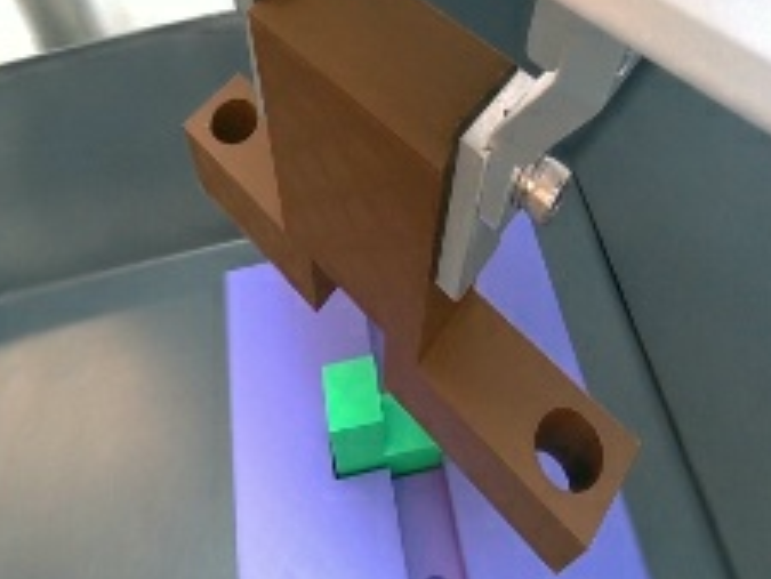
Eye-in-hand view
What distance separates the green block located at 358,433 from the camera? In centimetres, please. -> 29.6 centimetres
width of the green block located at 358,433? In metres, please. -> 0.030 metres
